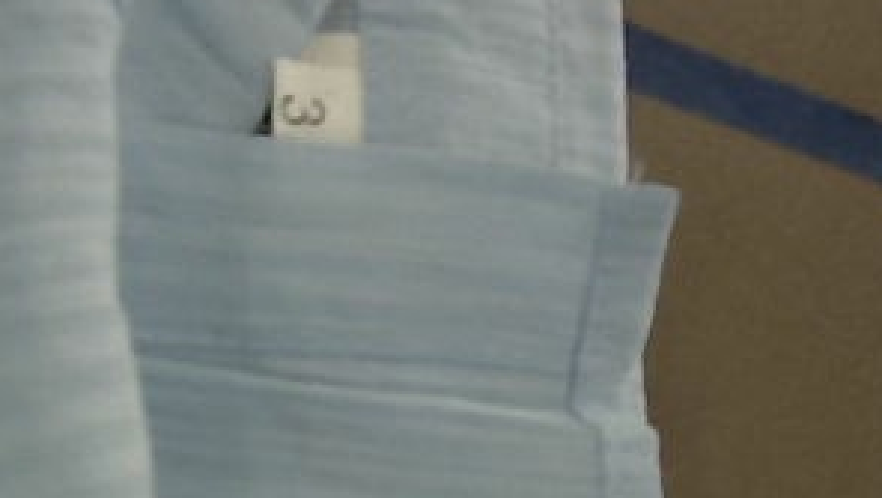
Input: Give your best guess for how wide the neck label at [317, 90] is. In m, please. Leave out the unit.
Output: 0.012
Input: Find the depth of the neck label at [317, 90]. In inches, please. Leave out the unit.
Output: 6.9
